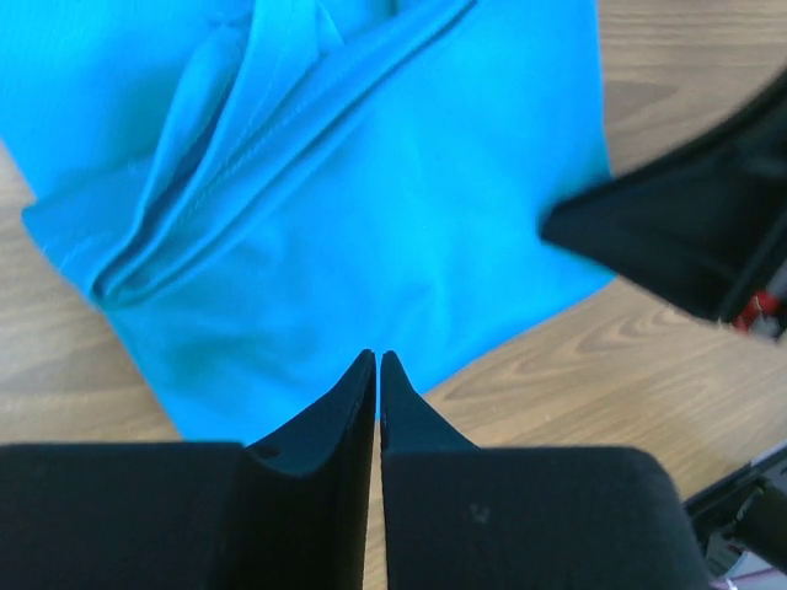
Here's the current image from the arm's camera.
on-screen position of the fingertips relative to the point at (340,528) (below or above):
Above.
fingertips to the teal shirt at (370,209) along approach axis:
2.7 inches.
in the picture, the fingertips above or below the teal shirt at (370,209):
Below.
